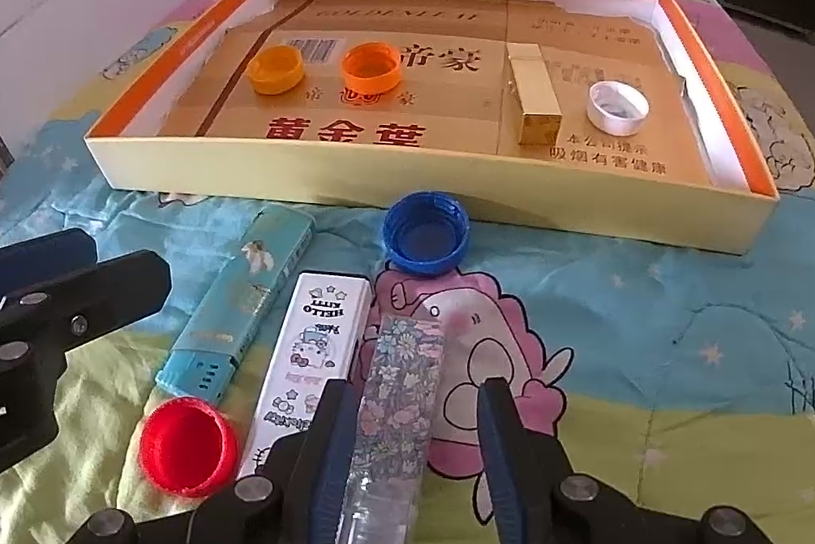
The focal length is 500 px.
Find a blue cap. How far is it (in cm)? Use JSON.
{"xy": [427, 226], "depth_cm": 18.4}
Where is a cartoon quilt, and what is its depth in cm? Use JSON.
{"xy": [698, 380], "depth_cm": 14.7}
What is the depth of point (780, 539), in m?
0.109
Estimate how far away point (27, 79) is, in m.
0.238
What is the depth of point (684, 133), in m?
0.223
